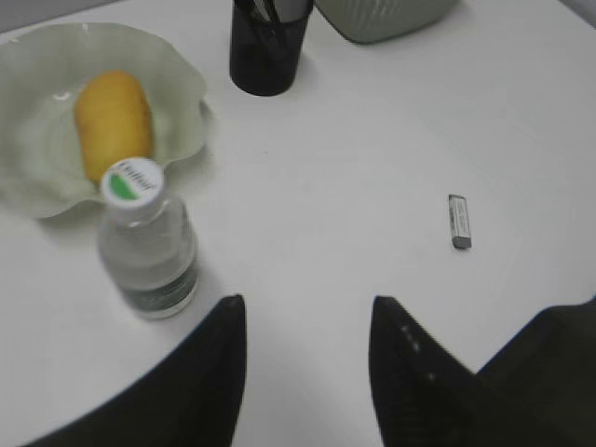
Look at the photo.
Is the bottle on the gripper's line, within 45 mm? No
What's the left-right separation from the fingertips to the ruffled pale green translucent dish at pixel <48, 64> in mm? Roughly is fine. 248 left
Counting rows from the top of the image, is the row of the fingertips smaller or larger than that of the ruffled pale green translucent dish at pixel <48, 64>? Larger
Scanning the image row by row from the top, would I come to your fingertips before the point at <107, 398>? Yes
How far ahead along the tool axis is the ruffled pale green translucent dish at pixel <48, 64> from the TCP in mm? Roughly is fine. 369
